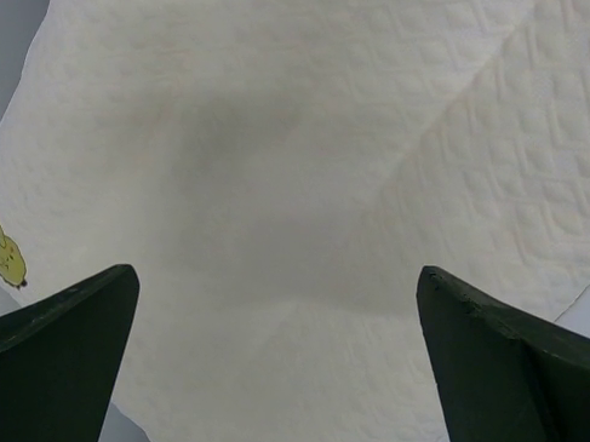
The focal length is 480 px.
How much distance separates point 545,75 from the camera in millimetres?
175

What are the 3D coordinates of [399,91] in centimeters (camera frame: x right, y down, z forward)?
(4.5, -5.5, 20.2)

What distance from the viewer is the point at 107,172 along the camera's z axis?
0.264 metres

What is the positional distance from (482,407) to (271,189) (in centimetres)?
15.8

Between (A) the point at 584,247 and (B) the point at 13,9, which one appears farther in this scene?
(B) the point at 13,9

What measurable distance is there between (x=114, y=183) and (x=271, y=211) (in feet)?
0.310

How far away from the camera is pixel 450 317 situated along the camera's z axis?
0.120 meters

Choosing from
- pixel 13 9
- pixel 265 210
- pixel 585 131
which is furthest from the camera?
pixel 13 9

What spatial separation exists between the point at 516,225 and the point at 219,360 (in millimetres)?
176

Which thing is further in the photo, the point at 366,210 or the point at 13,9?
the point at 13,9

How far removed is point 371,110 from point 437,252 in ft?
0.231

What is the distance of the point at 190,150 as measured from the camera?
24.6 centimetres

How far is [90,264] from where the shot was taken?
28.8 cm

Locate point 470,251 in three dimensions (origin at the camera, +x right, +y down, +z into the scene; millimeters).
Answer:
(77, 13, 207)

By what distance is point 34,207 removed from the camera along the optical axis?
286 mm

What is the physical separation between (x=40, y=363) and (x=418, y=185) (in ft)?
0.540

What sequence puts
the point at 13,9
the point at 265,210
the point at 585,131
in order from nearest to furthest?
1. the point at 585,131
2. the point at 265,210
3. the point at 13,9

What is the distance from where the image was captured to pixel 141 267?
0.275 m

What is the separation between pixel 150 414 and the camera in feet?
0.959

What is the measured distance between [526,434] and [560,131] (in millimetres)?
133

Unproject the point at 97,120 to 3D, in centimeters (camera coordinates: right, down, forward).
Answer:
(-10.7, -5.4, 25.4)

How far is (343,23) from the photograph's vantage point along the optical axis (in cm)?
19.9

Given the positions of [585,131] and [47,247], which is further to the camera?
[47,247]
